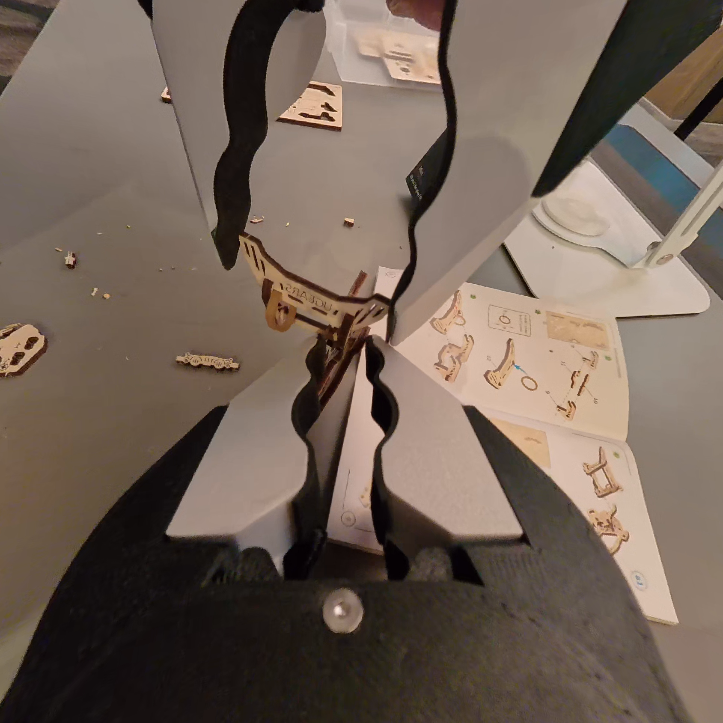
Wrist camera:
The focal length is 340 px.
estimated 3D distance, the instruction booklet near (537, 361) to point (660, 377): 4.0in.
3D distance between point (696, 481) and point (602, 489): 2.7in.
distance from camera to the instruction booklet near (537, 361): 8.6in.
